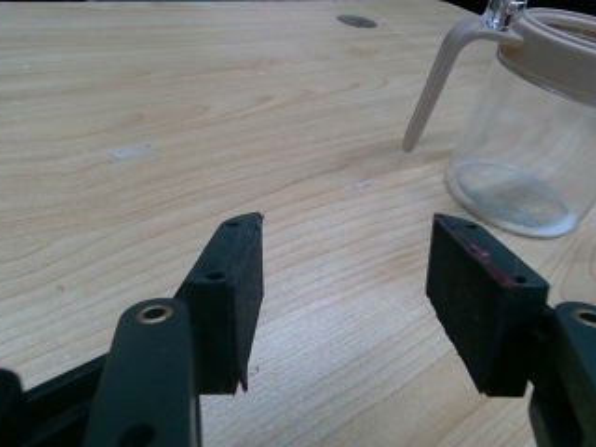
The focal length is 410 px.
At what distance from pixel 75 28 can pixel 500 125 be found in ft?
1.115

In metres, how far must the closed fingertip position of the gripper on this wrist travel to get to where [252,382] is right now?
0.057

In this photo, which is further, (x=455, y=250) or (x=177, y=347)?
(x=455, y=250)

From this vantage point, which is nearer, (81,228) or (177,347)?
(177,347)

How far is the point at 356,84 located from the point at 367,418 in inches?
10.75

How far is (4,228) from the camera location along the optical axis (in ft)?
0.559

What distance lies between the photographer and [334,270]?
176 millimetres

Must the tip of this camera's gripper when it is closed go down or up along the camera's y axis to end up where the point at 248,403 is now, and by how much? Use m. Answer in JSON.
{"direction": "down", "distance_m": 0.050}

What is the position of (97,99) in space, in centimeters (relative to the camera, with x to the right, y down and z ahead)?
(-12.7, -7.9, 25.9)

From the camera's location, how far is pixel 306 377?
138mm

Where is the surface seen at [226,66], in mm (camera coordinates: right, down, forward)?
(-57, -127, 326)

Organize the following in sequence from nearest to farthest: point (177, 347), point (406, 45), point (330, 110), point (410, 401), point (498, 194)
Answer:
point (177, 347) < point (410, 401) < point (498, 194) < point (330, 110) < point (406, 45)

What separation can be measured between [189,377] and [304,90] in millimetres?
287

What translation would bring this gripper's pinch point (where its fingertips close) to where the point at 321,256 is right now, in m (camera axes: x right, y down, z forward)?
(-0.002, 0.007, 0.069)

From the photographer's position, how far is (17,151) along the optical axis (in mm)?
209

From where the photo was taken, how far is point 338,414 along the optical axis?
0.130 metres

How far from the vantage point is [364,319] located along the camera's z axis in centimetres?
15.9

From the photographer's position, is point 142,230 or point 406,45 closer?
point 142,230

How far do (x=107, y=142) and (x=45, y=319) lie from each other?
116mm

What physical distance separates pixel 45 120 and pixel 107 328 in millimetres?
154

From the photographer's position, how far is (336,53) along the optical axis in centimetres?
38.5

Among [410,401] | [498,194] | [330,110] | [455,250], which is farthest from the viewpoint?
[330,110]

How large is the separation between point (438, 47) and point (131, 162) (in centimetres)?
37.8

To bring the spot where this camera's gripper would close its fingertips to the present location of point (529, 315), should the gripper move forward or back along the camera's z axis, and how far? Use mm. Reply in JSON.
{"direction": "back", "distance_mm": 44}

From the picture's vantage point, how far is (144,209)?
0.190 metres

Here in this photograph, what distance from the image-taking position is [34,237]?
6.63 inches

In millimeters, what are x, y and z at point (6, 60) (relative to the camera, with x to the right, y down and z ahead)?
(-201, -113, 282)
